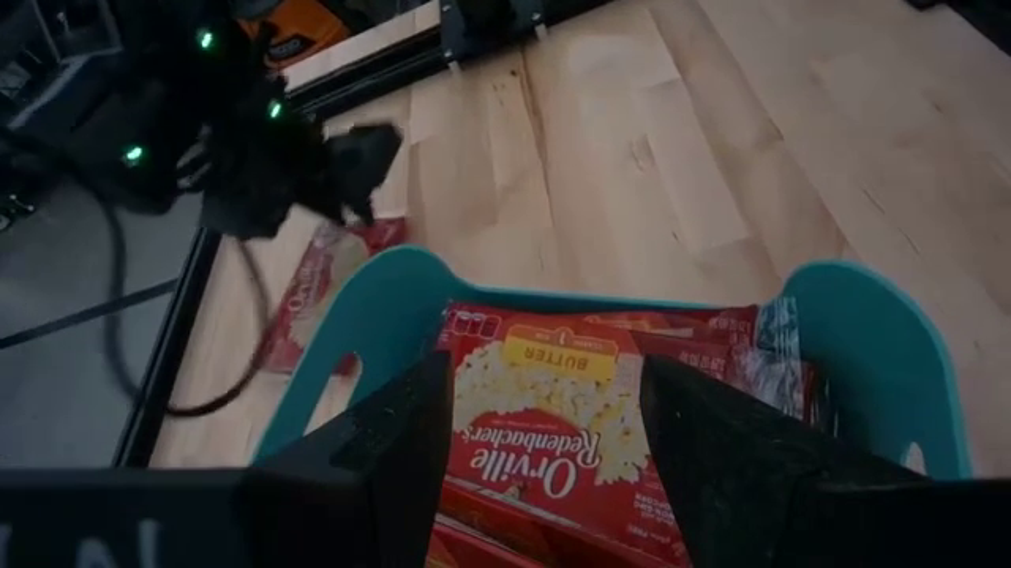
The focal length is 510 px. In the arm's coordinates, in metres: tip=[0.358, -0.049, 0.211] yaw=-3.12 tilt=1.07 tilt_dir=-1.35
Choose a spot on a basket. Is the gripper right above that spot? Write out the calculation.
Basket: at (872, 344)
Where the gripper would land: (644, 519)
Error right in the image ≈ 0.099 m
Error up in the image ≈ 0.054 m
Image right, in the arm's axes = (cos(yaw), sin(yaw)) = (cos(-3.12), sin(-3.12)) = (-1.000, -0.022)
Image up, in the arm's axes = (-sin(yaw), cos(yaw)) = (0.022, -1.000)
Move = error right × image right + error up × image up = 0.099 × (-1.000, -0.022) + 0.054 × (0.022, -1.000) = (-0.098, -0.056) m
New position = tip + move = (0.358, -0.049) + (-0.098, -0.056) = (0.260, -0.105) m
Length of the move = √((-0.098)² + (-0.056)²) = 0.113 m
Lined up (within 0.02 m)? 0.113 ≥ 0.02, so no
